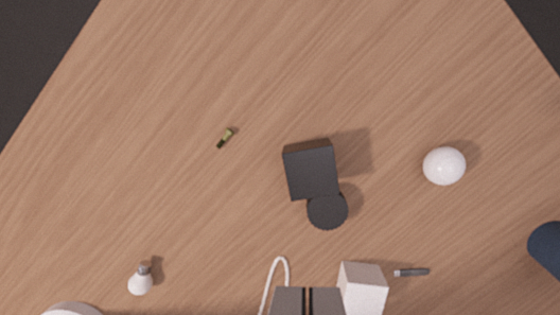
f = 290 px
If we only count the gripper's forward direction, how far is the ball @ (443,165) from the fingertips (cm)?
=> 20.4 centimeters more.
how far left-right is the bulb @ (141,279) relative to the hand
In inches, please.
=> About 7.8 inches to the left.
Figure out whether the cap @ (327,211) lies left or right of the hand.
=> Pretty sure it's right.
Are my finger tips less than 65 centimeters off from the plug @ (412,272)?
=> yep
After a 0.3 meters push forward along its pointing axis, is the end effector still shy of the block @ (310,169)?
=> nope
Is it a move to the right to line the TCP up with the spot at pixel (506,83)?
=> yep
